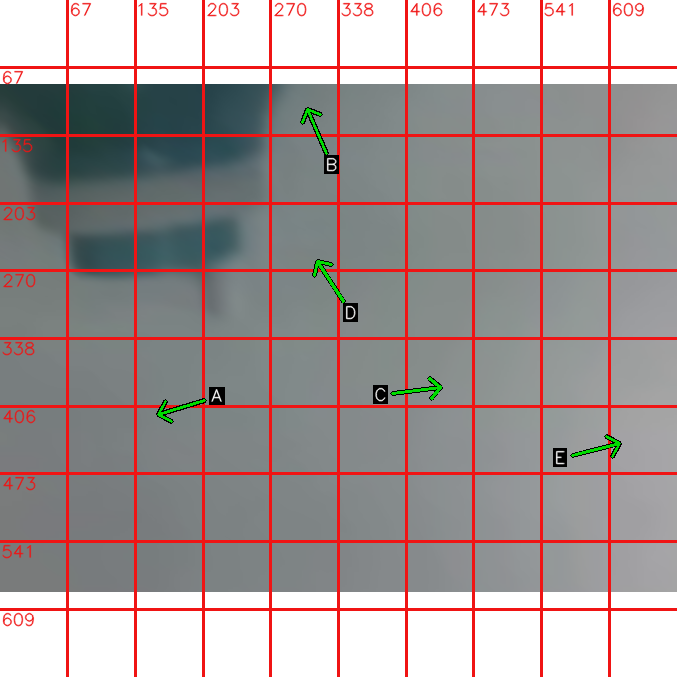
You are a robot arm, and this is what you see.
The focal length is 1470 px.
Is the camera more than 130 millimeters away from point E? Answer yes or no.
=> Yes.
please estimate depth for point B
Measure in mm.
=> 271 millimeters.
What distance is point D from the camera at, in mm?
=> 276 millimeters.
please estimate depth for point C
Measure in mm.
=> 281 millimeters.
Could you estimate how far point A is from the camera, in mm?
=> 279 millimeters.
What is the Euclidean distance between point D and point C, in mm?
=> 33 millimeters.
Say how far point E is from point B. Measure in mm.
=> 87 millimeters.
